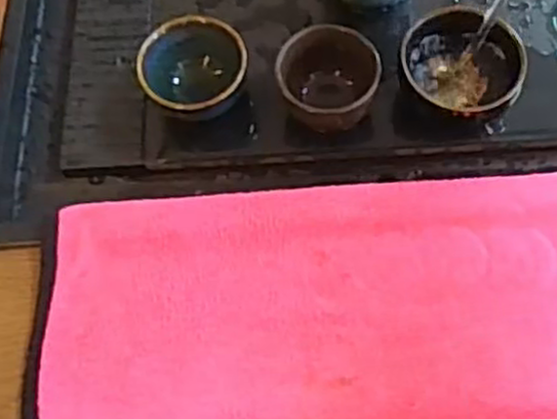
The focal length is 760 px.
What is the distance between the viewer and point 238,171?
476 mm

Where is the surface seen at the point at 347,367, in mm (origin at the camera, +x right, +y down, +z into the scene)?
(37, 82, 400)

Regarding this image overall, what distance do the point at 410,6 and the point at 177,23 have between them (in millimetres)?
160

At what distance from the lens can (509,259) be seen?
41.5 cm

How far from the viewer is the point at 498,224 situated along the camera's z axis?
0.424m

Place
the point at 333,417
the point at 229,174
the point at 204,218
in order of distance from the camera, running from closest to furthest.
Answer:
the point at 333,417
the point at 204,218
the point at 229,174

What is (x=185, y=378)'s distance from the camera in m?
0.406

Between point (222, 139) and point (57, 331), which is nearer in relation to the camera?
point (57, 331)

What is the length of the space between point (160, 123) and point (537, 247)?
23.9 cm

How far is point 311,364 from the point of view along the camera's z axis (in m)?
0.403

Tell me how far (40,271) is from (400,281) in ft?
0.647

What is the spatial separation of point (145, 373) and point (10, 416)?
6.8cm

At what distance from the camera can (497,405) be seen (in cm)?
38.8

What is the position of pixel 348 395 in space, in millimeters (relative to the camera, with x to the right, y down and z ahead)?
(37, 94, 395)

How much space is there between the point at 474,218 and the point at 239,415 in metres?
0.166

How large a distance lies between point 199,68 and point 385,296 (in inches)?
7.13

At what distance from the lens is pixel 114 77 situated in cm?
49.4

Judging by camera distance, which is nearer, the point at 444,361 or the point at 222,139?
the point at 444,361

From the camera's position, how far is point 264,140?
0.514 m

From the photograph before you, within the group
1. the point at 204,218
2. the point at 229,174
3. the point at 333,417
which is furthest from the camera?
the point at 229,174

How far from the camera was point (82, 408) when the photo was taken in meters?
0.402

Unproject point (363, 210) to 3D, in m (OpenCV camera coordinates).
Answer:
(0.049, 0.000, 0.429)
